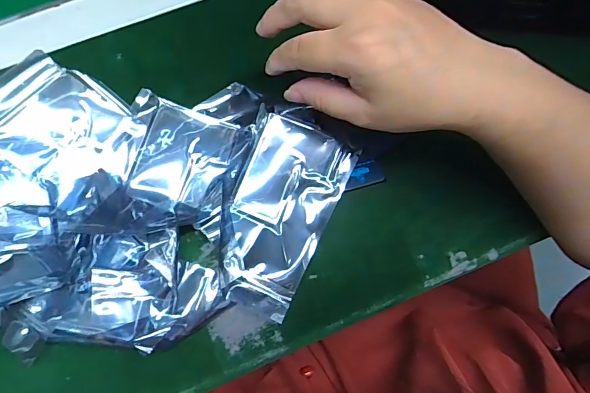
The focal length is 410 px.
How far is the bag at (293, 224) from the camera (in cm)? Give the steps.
Opposite edges: (312, 123), (230, 301)
True size ~ 14.6 cm
Apparent size = sqrt((312 - 230)**2 + (301 - 123)**2) = 196 px
Depth = focal length * true size / apparent size = 410 * 14.6 / 196 = 30.5 cm
